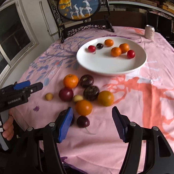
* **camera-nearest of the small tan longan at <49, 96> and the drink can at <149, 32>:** The small tan longan.
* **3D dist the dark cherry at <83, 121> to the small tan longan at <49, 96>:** 5 inches.
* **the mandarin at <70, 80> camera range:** 9 inches.
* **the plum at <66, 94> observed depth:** 8 inches.
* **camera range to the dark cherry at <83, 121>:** 6 inches.
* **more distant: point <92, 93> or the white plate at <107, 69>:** The white plate at <107, 69>.
